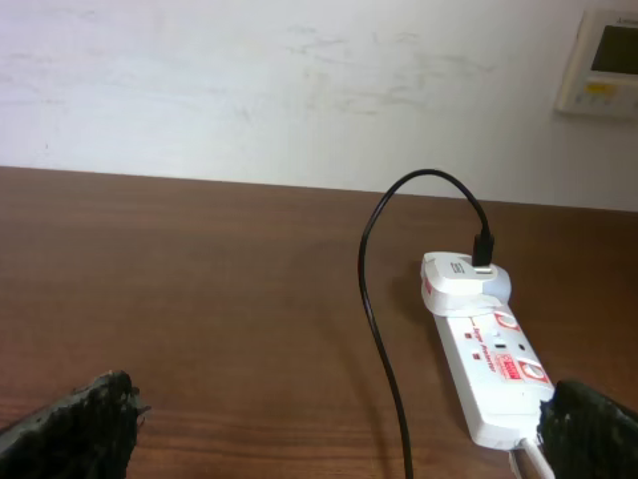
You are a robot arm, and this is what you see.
Q: Hey, which is nearer the camera, the spot at 593,381 or the spot at 527,193? Answer in a sentence.
A: The spot at 593,381 is nearer.
Q: Hey, which is nearer the camera, the spot at 424,434 or the spot at 606,442? Answer in a sentence.
A: The spot at 606,442 is nearer.
Q: So how far away from us is the spot at 487,83 in this picture? Tell me briefly.
A: Close to 55.5 centimeters.
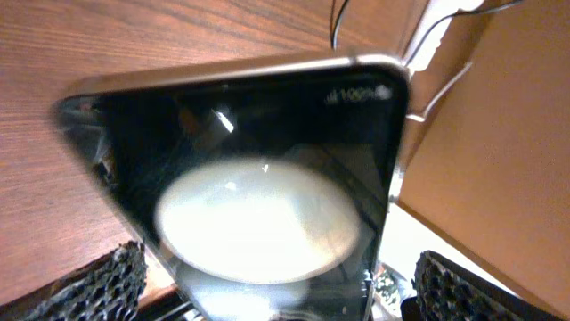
Q: Hey, which is nearer the camera, the spot at 533,278 or the spot at 47,117? Answer in a sentence.
A: The spot at 47,117 is nearer.
Q: Hey, which is nearer the camera, the spot at 463,104 or the spot at 547,126? Answer in a sentence.
A: The spot at 547,126 is nearer.
Q: So how far away from us is the spot at 422,61 in this picture? Tell me briefly.
A: Close to 48.9 centimeters.
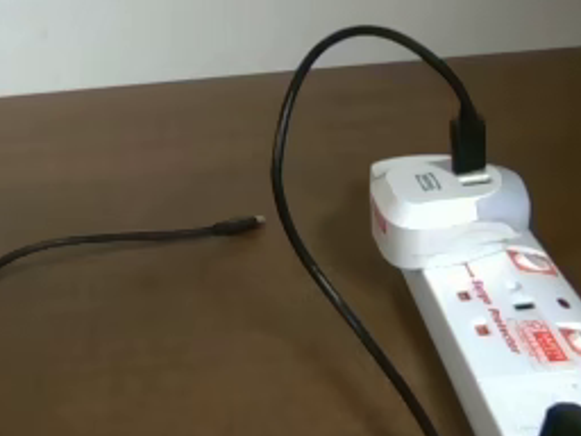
Q: Hey, which is nearer the camera, the spot at 230,387 or the spot at 539,69? Answer in a sentence.
A: The spot at 230,387 is nearer.
Q: Hey, which is nearer the camera, the spot at 135,126 or the spot at 144,303? Answer in a sentence.
A: The spot at 144,303 is nearer.
Q: So how far away from us is the spot at 5,275 in this picture? Tell me briefly.
A: Close to 40.2 centimeters.
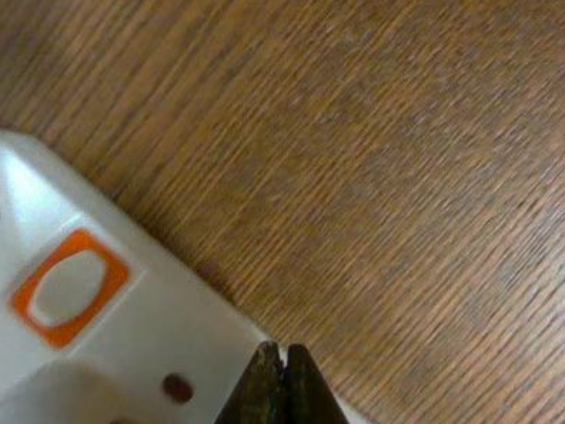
Q: So how far away from us is the spot at 147,140 in this picture? Tell me briefly.
A: Close to 12.3 centimeters.
